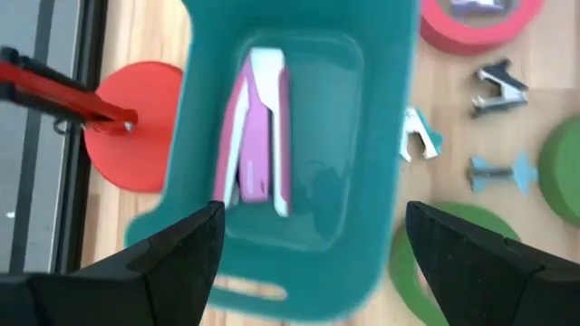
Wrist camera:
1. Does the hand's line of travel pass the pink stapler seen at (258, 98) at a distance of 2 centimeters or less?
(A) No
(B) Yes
(A) No
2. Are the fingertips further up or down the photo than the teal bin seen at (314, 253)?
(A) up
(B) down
(A) up
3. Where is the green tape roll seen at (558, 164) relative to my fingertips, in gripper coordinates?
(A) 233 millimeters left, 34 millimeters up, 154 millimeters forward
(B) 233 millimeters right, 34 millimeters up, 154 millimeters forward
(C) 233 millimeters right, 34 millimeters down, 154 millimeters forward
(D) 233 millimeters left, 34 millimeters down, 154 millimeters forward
(C) 233 millimeters right, 34 millimeters down, 154 millimeters forward
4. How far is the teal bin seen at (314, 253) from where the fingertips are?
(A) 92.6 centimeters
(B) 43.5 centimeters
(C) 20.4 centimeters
(C) 20.4 centimeters
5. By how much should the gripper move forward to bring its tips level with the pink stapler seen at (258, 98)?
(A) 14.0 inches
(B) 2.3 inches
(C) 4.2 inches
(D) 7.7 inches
(D) 7.7 inches
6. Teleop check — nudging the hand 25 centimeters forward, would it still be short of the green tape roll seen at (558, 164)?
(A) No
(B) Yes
(A) No
